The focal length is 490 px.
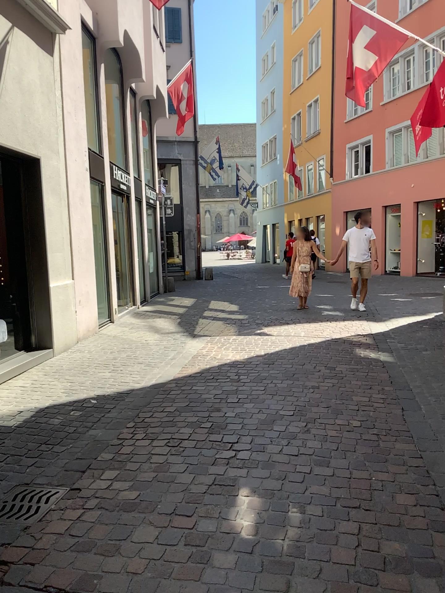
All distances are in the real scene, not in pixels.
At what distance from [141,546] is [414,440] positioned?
2.01 metres

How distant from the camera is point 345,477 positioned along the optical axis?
2.81 metres

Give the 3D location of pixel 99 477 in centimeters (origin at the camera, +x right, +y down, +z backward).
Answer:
(-73, 107, -291)

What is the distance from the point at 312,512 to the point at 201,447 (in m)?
1.00

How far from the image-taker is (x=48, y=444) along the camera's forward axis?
3418 millimetres

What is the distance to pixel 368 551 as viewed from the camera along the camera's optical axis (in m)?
2.15

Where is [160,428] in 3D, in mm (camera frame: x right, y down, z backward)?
(-465, 980, -3623)

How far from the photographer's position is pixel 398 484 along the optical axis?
274 centimetres

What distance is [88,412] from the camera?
13.2 ft

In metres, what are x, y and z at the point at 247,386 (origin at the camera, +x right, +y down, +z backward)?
(0.23, 0.85, -4.54)

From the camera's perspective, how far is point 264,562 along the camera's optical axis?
2078 mm

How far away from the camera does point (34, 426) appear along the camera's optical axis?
3.73m

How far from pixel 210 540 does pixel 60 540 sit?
0.71m

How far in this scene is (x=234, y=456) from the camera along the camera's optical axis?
10.2 ft

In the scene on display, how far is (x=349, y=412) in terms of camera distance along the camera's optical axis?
12.6ft
